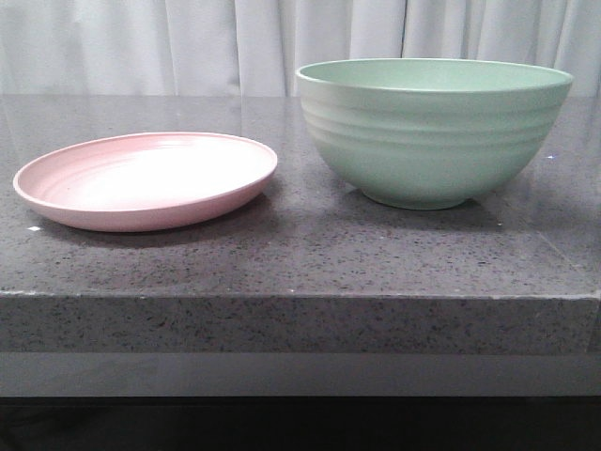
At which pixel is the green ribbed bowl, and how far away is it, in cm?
(409, 133), 28.1 cm
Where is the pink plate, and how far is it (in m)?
(85, 186), 0.394 m
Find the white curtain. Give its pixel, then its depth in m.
(48, 47), 0.804 m
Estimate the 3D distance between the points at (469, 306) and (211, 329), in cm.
14.2
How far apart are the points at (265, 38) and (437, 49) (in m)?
0.303
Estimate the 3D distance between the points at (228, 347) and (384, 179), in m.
0.147
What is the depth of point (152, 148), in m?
0.456
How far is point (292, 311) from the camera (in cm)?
25.4
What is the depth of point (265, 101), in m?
0.837
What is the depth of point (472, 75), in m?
0.423
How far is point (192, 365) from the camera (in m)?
0.292
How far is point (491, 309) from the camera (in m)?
0.252
